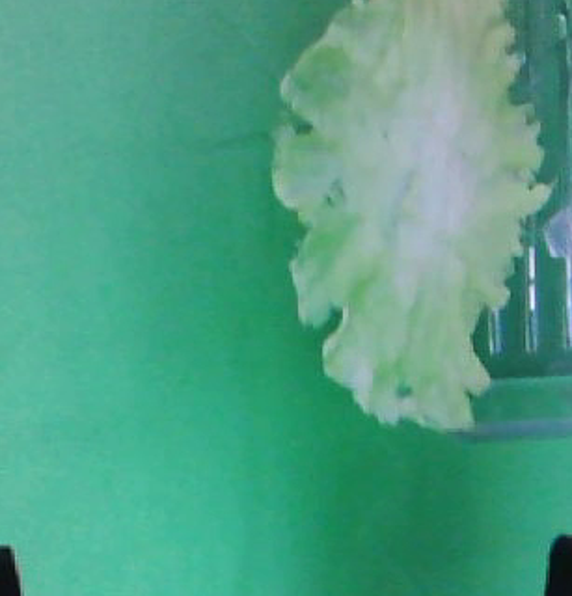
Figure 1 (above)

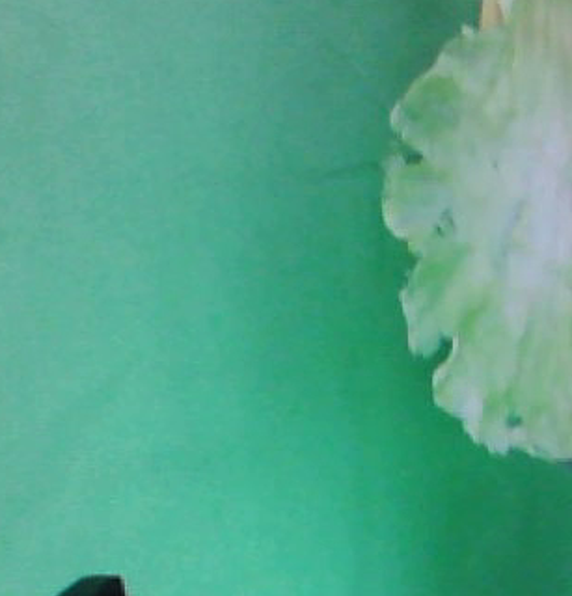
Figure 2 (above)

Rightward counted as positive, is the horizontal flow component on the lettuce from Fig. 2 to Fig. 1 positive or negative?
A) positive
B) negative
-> B)
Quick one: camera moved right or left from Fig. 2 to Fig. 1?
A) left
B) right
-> B)
